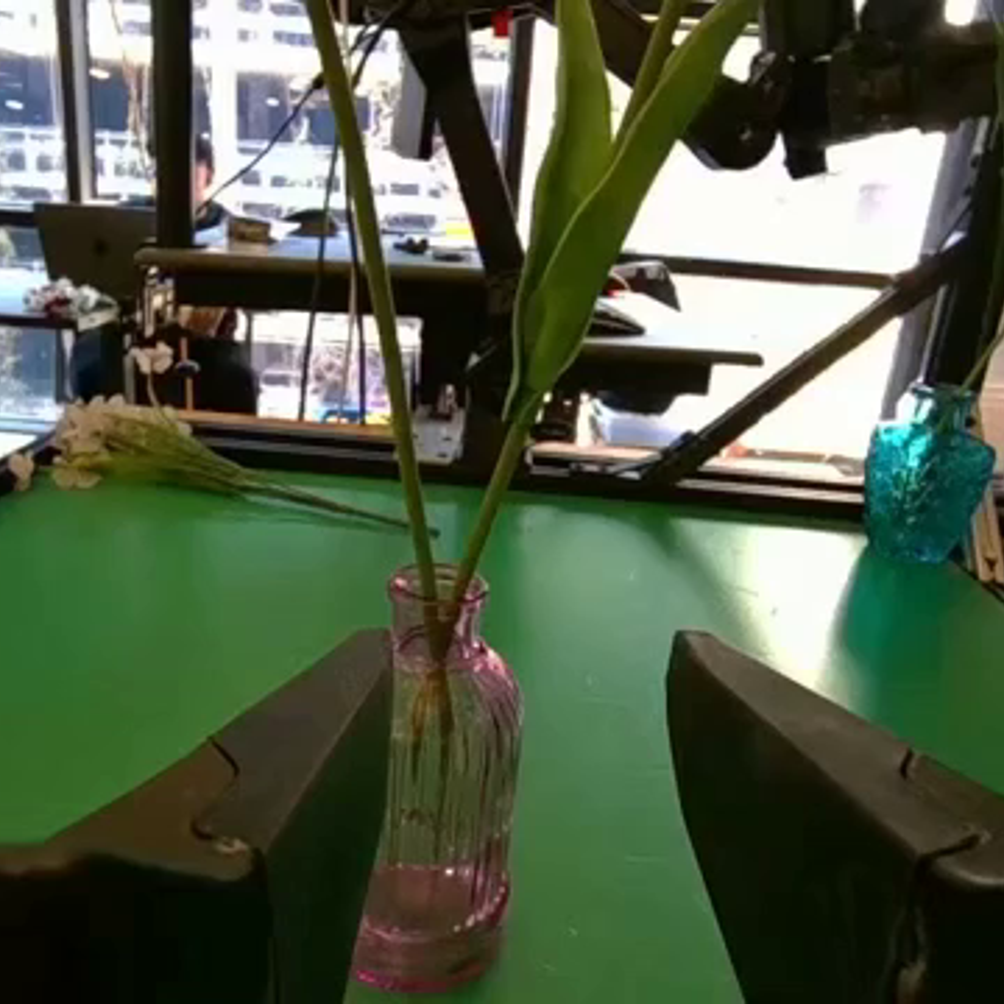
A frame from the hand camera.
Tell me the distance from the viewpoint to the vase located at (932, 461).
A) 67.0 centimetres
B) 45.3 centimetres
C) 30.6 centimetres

A

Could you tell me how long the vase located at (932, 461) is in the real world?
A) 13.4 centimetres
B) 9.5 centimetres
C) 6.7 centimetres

A

